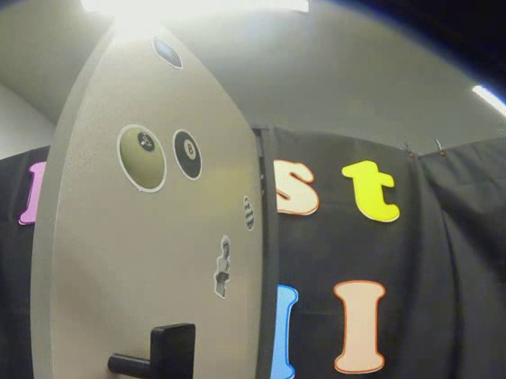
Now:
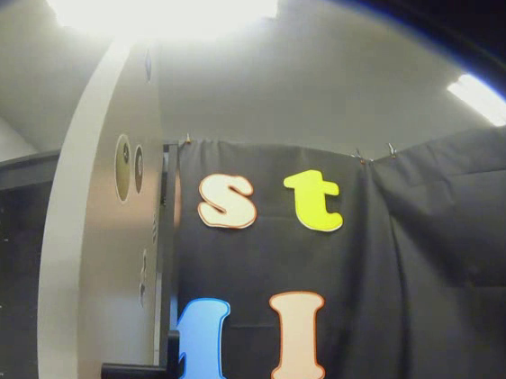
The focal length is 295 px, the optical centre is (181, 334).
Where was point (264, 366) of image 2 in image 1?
[328, 354]
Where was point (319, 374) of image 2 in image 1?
[379, 362]
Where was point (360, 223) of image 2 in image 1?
[415, 216]
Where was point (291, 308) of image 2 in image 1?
[354, 296]
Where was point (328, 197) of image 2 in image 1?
[384, 189]
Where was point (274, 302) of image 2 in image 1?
[338, 290]
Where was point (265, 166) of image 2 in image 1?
[322, 155]
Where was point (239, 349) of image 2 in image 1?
[305, 337]
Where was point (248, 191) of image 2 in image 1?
[309, 178]
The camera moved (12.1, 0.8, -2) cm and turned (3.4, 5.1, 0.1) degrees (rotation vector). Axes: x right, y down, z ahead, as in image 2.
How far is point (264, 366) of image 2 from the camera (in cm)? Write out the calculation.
Same point in image 1: (328, 354)
Lens distortion: too large to triangulate
Depth by eye ≈ 84.9 cm
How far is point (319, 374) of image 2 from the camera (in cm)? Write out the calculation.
Same point in image 1: (379, 362)
Lens distortion: too large to triangulate
Depth by eye ≈ 82.8 cm
